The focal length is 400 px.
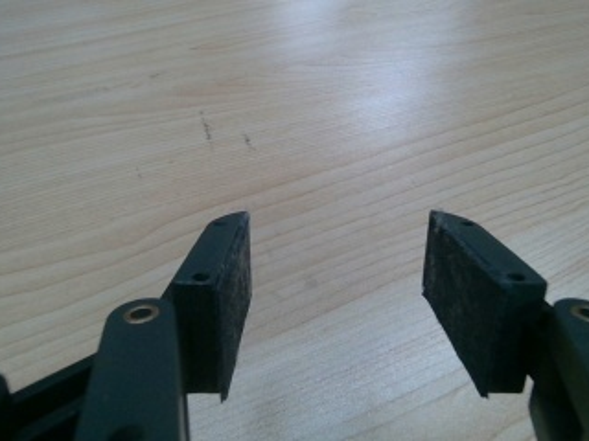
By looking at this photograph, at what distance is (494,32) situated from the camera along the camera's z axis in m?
0.312

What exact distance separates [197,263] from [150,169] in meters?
0.158

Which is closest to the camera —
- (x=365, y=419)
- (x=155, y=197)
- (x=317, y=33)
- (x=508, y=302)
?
(x=508, y=302)

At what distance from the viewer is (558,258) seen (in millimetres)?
181

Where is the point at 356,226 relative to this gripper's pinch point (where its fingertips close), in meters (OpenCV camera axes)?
(0.020, -0.004, 0.081)

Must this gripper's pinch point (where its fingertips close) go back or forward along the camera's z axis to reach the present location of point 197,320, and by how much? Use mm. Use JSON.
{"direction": "back", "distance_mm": 40}

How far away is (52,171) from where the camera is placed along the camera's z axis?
22.2cm

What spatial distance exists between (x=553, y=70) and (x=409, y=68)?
3.93 inches

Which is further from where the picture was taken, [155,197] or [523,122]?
[523,122]

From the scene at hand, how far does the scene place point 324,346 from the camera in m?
0.158

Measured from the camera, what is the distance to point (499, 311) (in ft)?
0.233

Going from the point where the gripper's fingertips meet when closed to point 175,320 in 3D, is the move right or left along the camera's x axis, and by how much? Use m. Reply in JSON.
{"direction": "left", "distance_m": 0.030}

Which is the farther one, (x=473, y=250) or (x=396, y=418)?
(x=396, y=418)

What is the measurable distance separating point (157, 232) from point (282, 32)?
0.672 ft

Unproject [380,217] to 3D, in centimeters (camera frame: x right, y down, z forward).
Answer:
(4.2, -0.1, 19.8)

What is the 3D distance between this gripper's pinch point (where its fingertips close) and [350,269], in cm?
6.9

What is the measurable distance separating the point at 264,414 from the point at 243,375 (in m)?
0.016

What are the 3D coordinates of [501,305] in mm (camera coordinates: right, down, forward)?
(37, 15, 70)

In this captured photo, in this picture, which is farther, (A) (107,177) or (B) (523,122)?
(B) (523,122)

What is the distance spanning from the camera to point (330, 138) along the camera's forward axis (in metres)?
0.235

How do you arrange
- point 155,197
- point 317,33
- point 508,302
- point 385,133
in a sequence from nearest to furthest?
point 508,302 < point 155,197 < point 385,133 < point 317,33

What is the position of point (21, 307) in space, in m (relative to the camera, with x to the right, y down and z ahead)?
(-0.117, 0.037, 0.171)

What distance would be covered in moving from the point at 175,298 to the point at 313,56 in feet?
0.855

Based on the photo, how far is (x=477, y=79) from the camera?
0.888 feet

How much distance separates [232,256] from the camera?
0.089m

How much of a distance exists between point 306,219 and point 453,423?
0.345 feet

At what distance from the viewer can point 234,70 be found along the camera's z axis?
0.924ft
